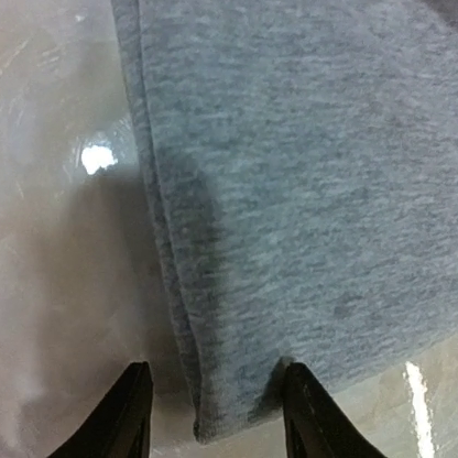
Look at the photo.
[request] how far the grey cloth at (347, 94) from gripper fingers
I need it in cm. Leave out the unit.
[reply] 9.4
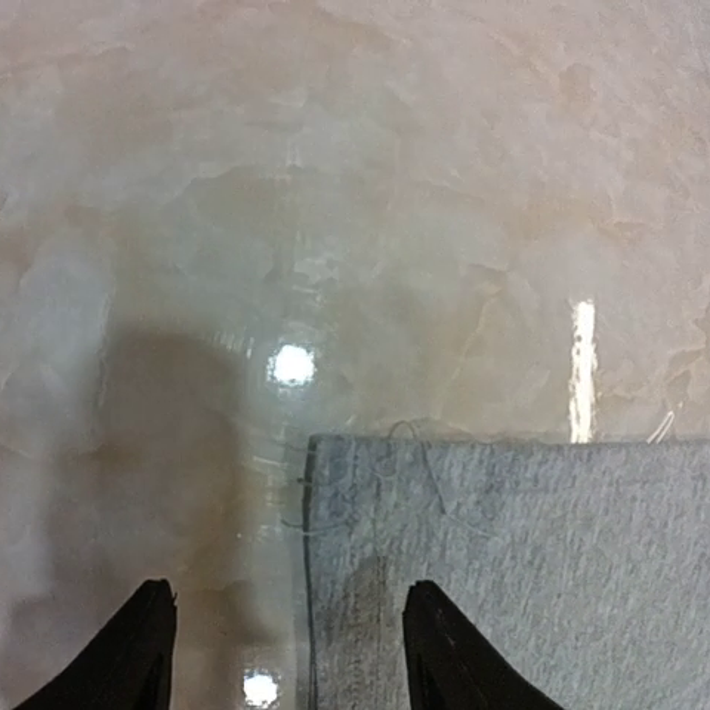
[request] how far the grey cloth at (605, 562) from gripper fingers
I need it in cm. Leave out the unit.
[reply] 10.1
